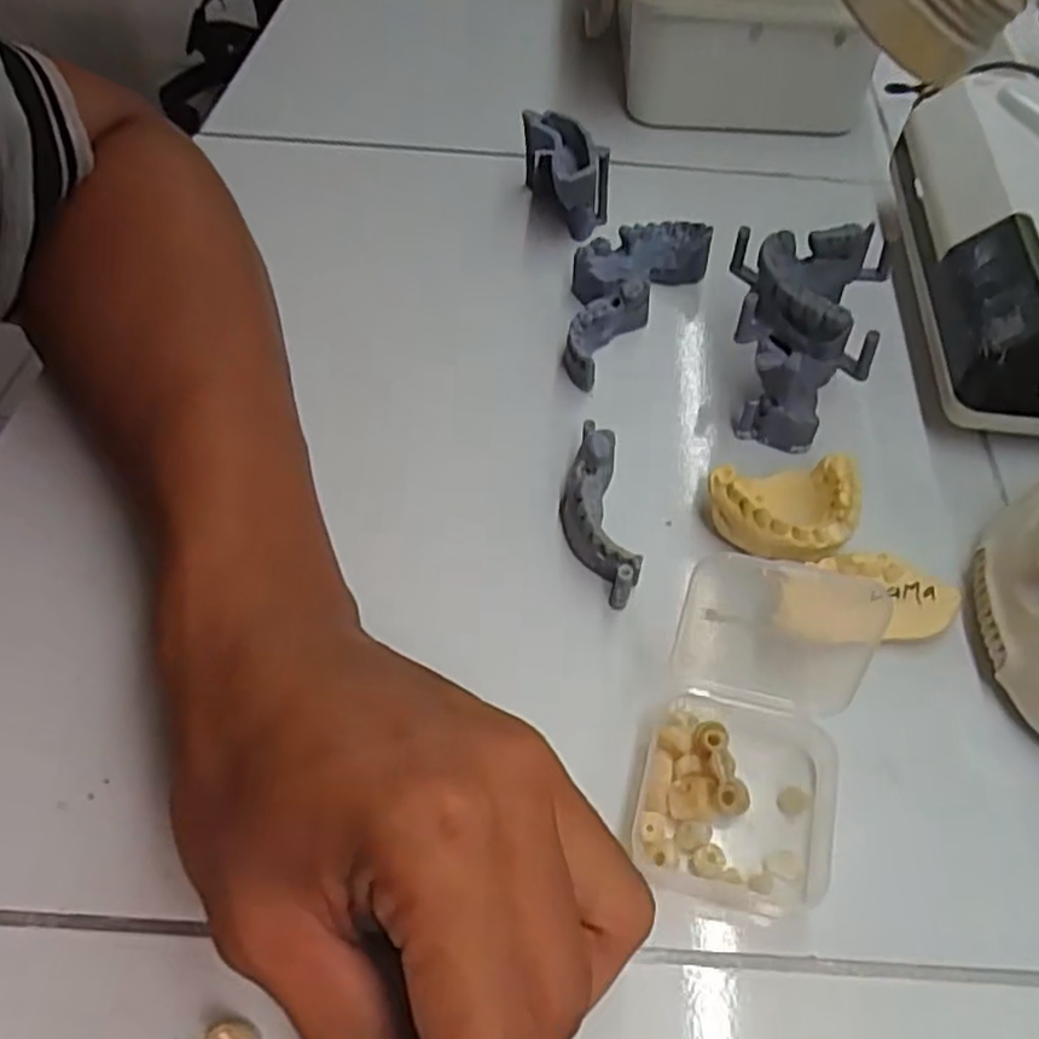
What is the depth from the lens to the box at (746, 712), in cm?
26.1
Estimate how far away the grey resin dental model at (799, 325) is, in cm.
33.5
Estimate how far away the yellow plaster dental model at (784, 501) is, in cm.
30.2
